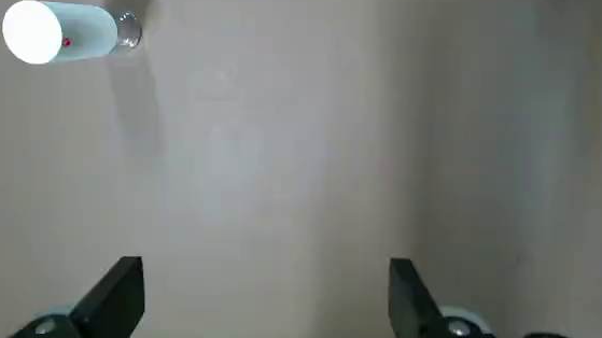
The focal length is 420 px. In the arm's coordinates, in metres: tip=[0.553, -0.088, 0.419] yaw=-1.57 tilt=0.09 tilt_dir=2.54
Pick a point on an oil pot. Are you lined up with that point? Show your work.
Oil pot: at (58, 30)
Going straight down, the gripper lands at: (307, 103)
Error right in the picture: about -0.226 m
Error up in the picture: about 0.094 m
Picture right, in the arm's axes = (cos(yaw), sin(yaw)) = (cos(-1.57), sin(-1.57)) = (0.001, -1.000)
Picture up, in the arm's axes = (-sin(yaw), cos(yaw)) = (1.000, 0.001)
Move = error right * picture right + error up * picture up = -0.226 * (0.001, -1.000) + 0.094 * (1.000, 0.001) = (0.094, 0.226) m
New position = tip + move = (0.553, -0.088) + (0.094, 0.226) = (0.647, 0.138) m
Length of the move = sqrt(0.094^2 + 0.226^2) = 0.245 m
Lined up (within 0.02 m)? 0.245 >= 0.02, so no
